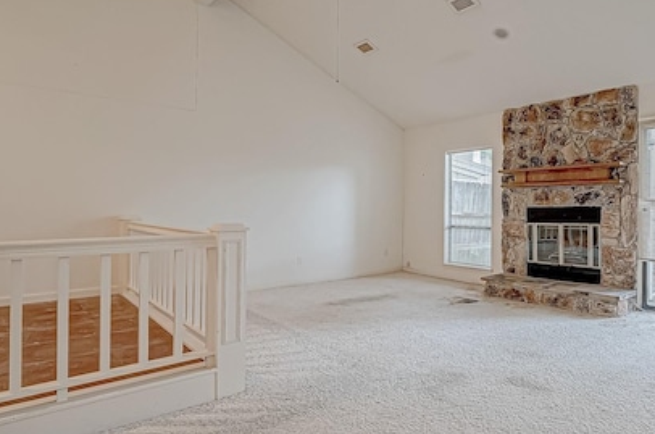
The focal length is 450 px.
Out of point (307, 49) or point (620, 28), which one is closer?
point (620, 28)

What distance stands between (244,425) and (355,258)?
453 cm

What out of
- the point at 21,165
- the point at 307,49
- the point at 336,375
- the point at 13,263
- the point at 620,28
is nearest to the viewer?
the point at 13,263

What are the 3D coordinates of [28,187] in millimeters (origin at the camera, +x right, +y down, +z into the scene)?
(-2854, -308, 4827)

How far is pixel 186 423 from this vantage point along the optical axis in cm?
258

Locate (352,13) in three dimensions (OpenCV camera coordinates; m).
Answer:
(0.31, -2.39, 5.11)

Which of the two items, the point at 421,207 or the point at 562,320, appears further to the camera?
the point at 421,207

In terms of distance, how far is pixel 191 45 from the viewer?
5.51m

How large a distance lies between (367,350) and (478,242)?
133 inches

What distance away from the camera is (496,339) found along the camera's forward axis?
12.1 feet

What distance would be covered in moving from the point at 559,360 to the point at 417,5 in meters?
3.65

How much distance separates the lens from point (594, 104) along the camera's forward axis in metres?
4.67

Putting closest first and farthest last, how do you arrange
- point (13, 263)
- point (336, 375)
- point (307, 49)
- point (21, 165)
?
point (13, 263) < point (336, 375) < point (21, 165) < point (307, 49)

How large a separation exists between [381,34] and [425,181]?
2536 mm

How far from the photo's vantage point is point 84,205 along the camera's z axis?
507 cm

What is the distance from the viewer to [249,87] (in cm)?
593

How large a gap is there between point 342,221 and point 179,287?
4.07 metres

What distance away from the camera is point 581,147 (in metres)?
4.85

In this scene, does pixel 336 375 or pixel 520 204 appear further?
pixel 520 204

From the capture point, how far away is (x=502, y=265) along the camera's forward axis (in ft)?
19.0

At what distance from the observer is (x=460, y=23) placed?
4509 mm

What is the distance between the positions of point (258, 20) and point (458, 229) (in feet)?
13.3

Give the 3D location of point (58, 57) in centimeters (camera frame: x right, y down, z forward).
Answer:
(-267, -164, 488)
